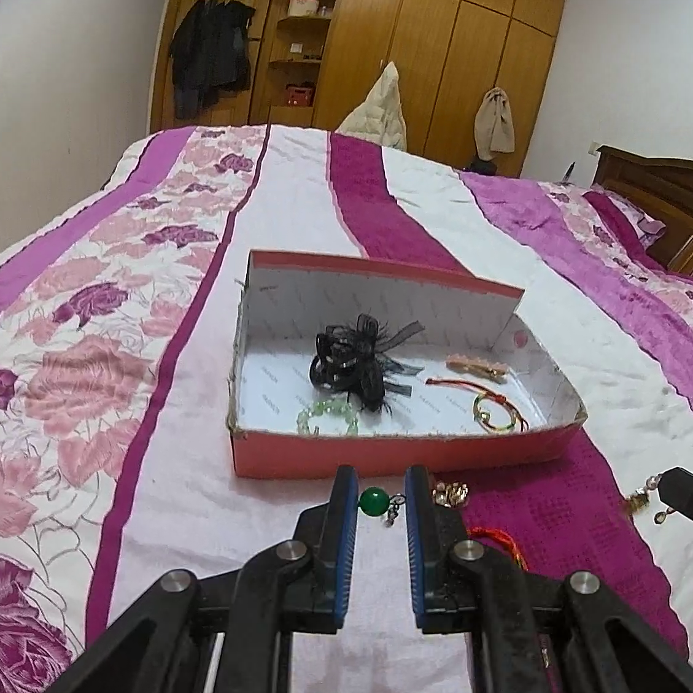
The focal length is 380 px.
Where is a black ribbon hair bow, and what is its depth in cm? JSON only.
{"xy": [358, 362], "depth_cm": 28.9}
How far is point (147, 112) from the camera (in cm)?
197.1
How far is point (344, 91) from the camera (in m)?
1.910
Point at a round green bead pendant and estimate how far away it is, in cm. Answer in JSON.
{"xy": [373, 502], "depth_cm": 11.4}
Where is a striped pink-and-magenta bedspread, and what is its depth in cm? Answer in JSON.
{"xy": [77, 387], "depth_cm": 24.0}
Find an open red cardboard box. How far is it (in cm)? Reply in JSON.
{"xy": [402, 452], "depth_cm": 23.2}
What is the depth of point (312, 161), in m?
0.970
